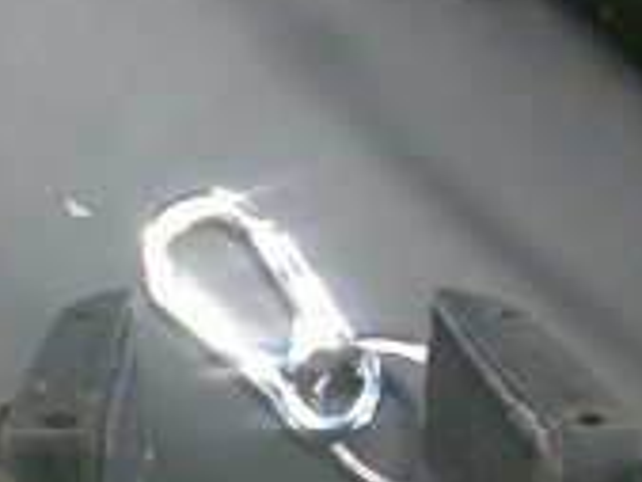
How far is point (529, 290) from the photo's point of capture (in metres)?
0.15

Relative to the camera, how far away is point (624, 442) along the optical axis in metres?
0.07

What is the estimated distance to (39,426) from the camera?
6.9 cm

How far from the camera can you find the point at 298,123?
152 millimetres

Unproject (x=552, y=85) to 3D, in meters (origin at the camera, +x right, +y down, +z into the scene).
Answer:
(0.042, -0.028, 0.160)

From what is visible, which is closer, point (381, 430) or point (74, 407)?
point (74, 407)

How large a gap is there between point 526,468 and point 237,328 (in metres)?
0.07

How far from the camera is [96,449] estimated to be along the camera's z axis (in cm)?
6.9

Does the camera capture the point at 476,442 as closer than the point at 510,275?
Yes

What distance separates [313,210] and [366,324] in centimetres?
2.2

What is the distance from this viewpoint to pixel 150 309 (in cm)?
14.3

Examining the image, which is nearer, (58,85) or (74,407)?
(74,407)

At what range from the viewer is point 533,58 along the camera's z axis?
161 millimetres

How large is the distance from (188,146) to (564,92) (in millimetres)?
70

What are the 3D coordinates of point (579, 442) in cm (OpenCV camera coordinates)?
(2.2, 1.8, 7.4)

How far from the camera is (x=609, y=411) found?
77 millimetres

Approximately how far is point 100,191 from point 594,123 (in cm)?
9.1

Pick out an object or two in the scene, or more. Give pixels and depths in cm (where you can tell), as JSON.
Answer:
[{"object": "shiny metal snap hook", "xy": [226, 290], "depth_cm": 14.5}, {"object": "small split ring", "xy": [374, 419]}]
